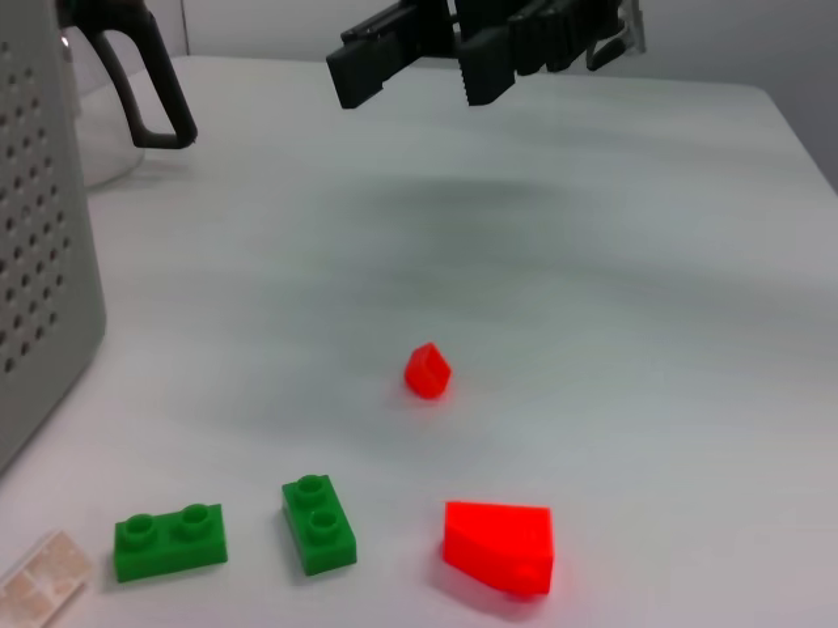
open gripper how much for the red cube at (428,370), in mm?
around 19 mm
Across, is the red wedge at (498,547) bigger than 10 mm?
yes
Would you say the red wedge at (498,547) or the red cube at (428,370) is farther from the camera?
the red cube
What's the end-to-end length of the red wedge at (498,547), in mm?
around 34 mm
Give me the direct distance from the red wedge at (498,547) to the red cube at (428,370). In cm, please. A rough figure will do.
around 10 cm
